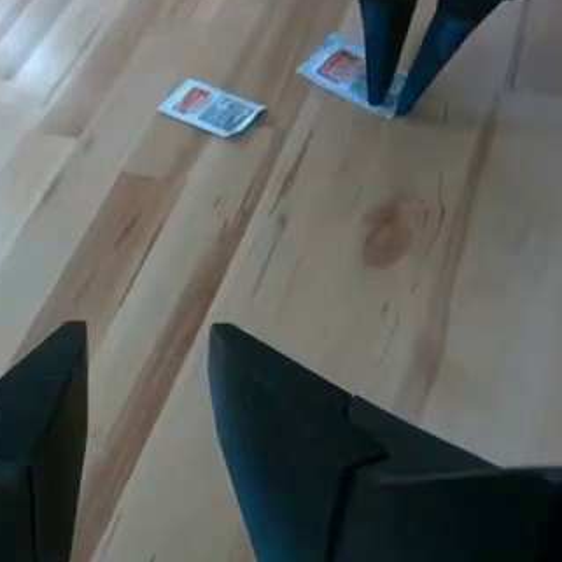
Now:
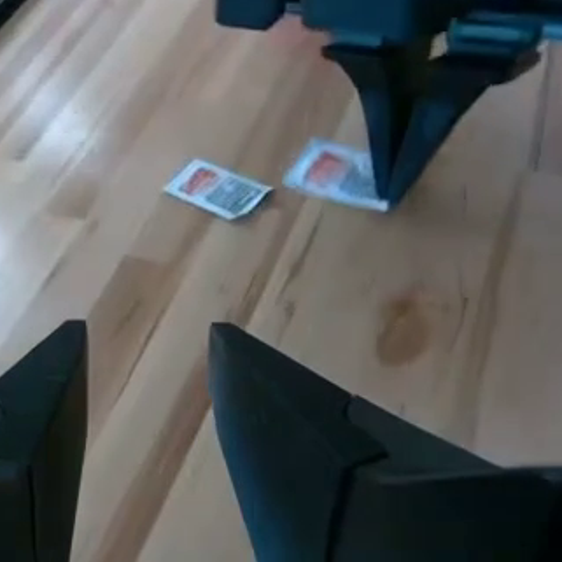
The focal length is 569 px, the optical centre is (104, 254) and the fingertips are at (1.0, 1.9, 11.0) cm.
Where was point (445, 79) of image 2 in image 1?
out of view
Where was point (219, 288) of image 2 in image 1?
[216, 200]
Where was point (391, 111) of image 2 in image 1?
[390, 26]
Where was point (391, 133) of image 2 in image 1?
[389, 50]
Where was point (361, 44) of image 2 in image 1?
out of view
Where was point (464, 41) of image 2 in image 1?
out of view
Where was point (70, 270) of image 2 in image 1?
[68, 186]
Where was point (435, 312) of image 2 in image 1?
[415, 220]
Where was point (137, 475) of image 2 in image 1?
[141, 373]
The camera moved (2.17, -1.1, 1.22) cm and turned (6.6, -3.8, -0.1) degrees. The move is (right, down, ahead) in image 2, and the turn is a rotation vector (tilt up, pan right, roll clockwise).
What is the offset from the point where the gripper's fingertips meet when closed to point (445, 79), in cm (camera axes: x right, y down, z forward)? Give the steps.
In image 1: out of view, so can't triangulate
Estimated depth ≈ 21.9 cm
Right of the camera ≈ 13.3 cm
Down from the camera ≈ -6.8 cm
From the fingertips = (right, down, depth) - fingertips = (13.3, -6.8, 21.9) - (1.0, 1.9, 11.0) = (12.3, -8.7, 10.9) cm
Between the fingers? no
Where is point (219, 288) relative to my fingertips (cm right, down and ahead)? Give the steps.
In image 1: (216, 200)
Lens distortion: small
Corrected for the turn = (216, 200) rotated by (-6.6, 3.8, 0.1) degrees = (255, 266)
Shift in x = 255 - 219 = 36 px
Pixels from centre = 255 - 104 = 151 px
Depth = (focal length × move right - pixels from centre × move ahead) / shift = (569 × 2.17 - 151 × 1.22) / 36 = (1234.73 - 184.22) / 36 = 1050.51 / 36 = 29.2 cm
Right of the camera = (x - centre x) × depth / focal length = (219 - 104) × 29.2 / 569 = 5.9 cm
Down from the camera = (y - centre y) × depth / focal length = (288 - 254) × 29.2 / 569 = 1.7 cm
From the fingertips = (right, down, depth) - fingertips = (5.9, 1.7, 29.2) - (1.0, 1.9, 11.0) = (4.9, -0.2, 18.2) cm
Between the fingers? no
